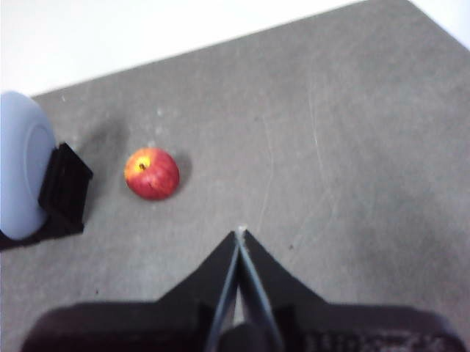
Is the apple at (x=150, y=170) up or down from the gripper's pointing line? down
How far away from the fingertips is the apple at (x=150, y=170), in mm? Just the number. 336
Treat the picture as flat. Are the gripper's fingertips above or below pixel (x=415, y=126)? below
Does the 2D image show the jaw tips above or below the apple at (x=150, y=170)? below
